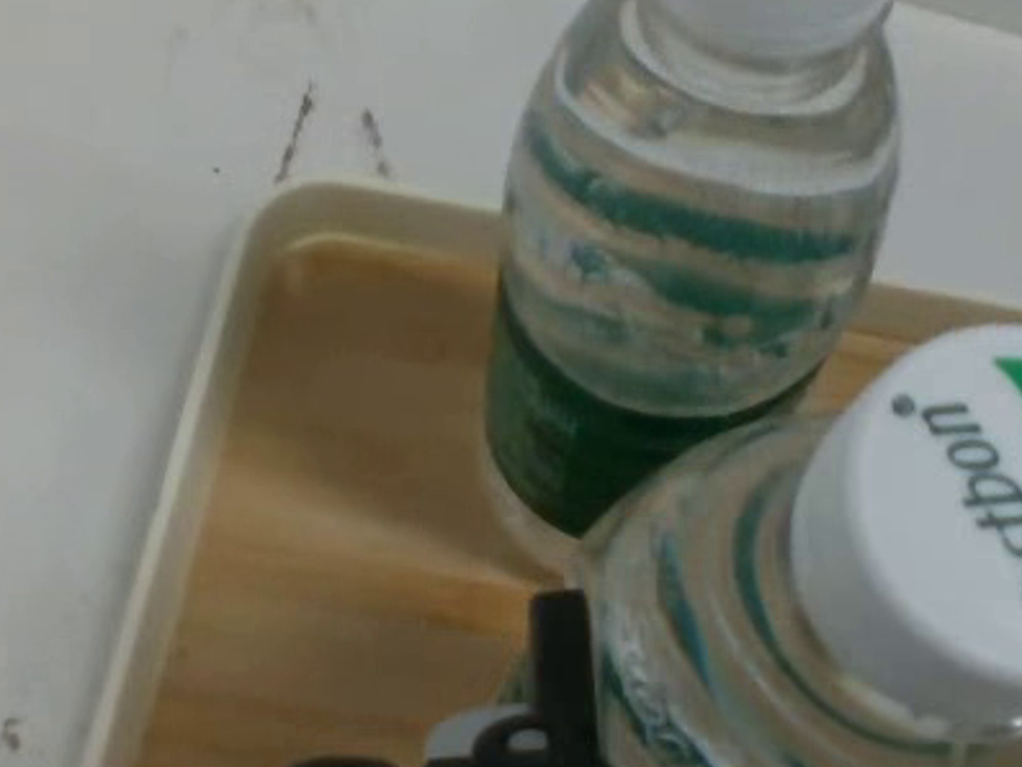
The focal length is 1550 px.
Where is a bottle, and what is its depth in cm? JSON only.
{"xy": [706, 142], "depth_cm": 20.3}
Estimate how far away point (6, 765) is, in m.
0.319
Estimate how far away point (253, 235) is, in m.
0.352
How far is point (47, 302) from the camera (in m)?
0.358
